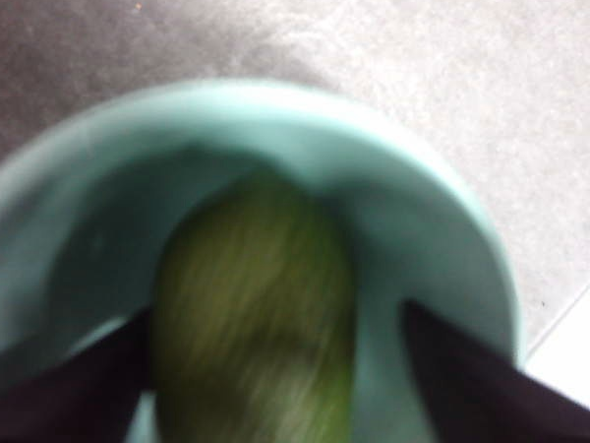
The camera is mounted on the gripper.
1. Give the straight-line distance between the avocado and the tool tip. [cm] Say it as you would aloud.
four centimetres
